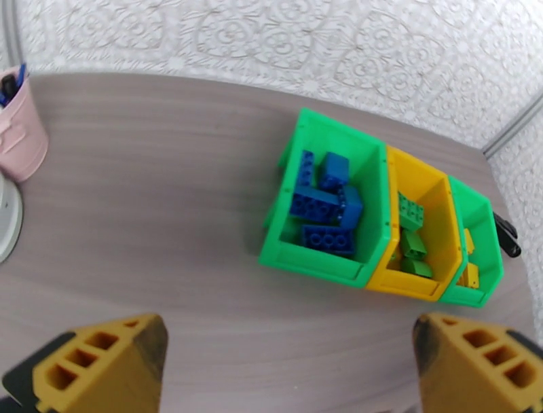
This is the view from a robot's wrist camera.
> Would lifting the yellow bin at x=417, y=179 straight up in the picture leave it on the right side of the image?
A. no B. yes
B. yes
> Sliding the yellow bin at x=417, y=179 straight sideways out of the frame, which way is the longer trip, right or left?
A. right B. left
B. left
